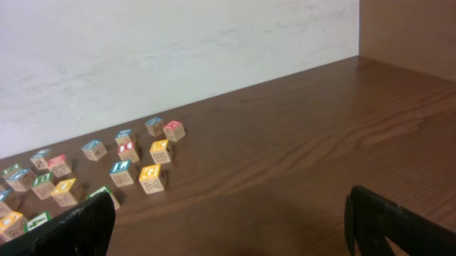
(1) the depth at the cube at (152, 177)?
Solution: That's 342 mm.
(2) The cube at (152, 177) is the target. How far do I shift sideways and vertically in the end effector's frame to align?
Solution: Go 109 mm left and 139 mm down.
